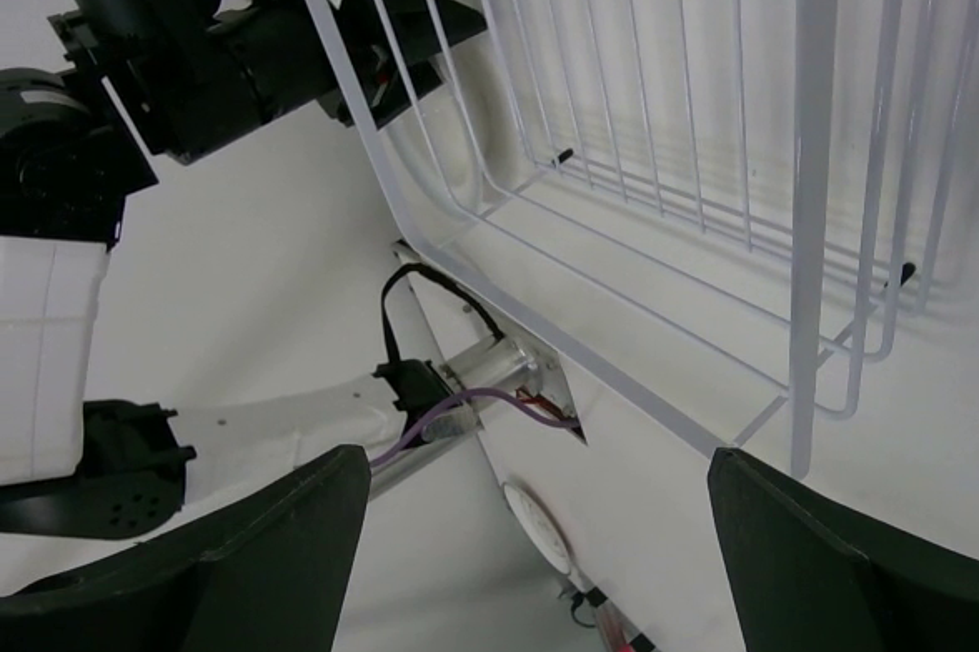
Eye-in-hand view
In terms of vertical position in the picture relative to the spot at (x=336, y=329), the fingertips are further down.
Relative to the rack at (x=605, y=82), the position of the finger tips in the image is lower.
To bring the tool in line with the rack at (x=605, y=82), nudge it right.
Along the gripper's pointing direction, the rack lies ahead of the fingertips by 27.7 cm.
